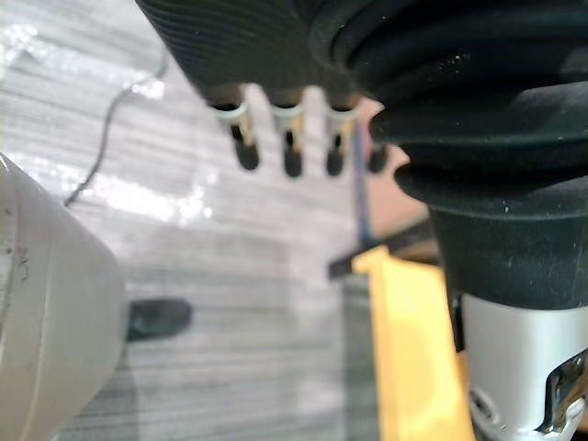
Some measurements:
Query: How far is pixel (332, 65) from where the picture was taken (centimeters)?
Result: 7.7 cm.
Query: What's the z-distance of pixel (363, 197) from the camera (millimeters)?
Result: 741 mm.
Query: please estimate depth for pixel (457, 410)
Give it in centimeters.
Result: 45.8 cm.
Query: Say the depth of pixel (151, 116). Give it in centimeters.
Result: 58.8 cm.
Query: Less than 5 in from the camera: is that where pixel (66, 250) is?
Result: No.
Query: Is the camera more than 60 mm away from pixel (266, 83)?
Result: Yes.
